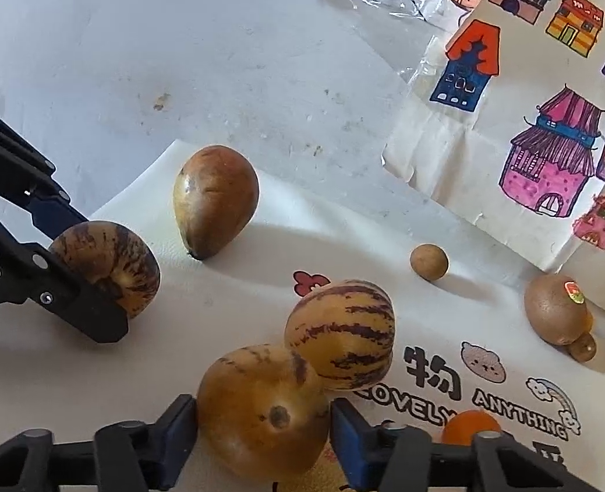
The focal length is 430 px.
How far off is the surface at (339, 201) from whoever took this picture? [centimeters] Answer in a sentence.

The z-distance from the camera to the surface at (339, 201) is 38.0 centimeters.

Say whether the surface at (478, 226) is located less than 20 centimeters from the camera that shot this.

no

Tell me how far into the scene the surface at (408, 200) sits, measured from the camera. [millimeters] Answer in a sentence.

The surface at (408, 200) has a depth from the camera of 370 millimeters.

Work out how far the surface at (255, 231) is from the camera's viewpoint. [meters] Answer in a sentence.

The distance from the camera to the surface at (255, 231) is 0.297 meters.

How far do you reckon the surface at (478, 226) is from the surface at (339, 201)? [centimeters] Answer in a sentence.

In the real scene, the surface at (478, 226) and the surface at (339, 201) are separated by 12.2 centimeters, point to point.

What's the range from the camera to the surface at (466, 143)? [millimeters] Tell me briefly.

The surface at (466, 143) is at a depth of 333 millimeters.

